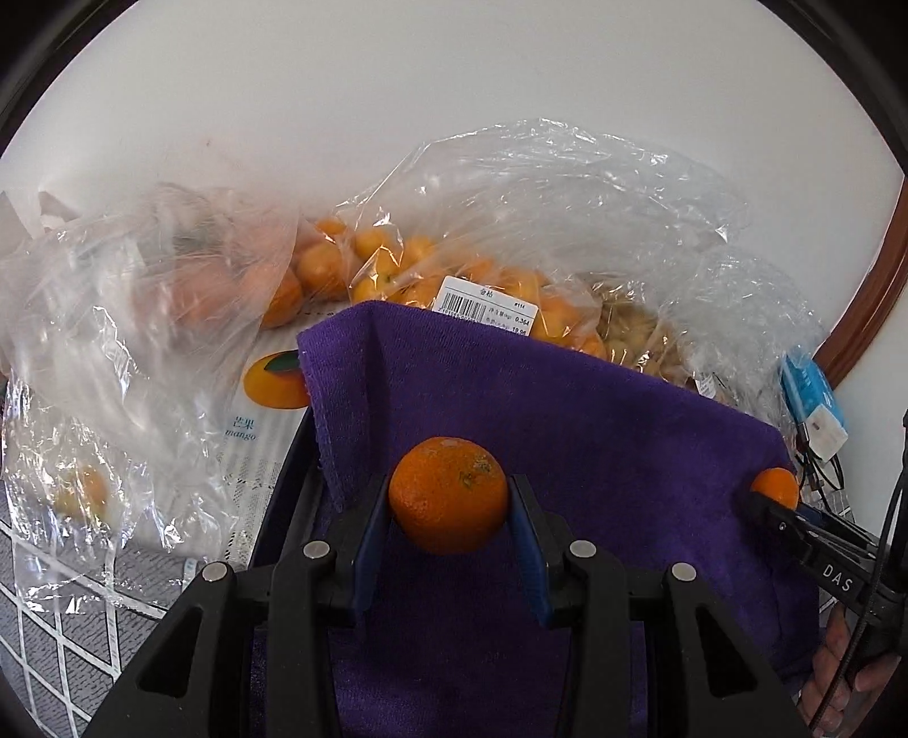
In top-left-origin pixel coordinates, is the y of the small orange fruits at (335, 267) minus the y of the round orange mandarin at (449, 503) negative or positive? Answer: negative
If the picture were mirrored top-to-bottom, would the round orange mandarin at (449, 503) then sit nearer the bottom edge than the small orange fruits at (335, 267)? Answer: no
